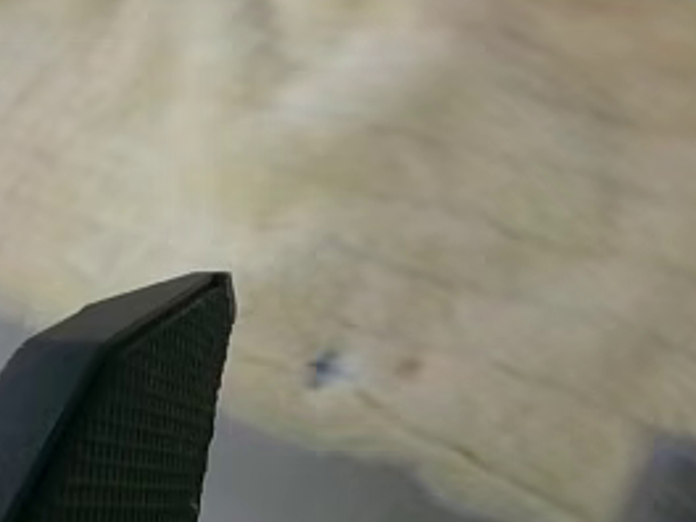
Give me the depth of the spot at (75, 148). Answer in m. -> 0.266 meters.
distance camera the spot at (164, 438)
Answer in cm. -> 8.8 centimeters.
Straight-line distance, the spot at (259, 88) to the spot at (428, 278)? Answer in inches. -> 2.9 inches.
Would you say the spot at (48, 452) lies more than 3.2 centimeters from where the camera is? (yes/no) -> Yes.
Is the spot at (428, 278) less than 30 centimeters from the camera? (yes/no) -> Yes.
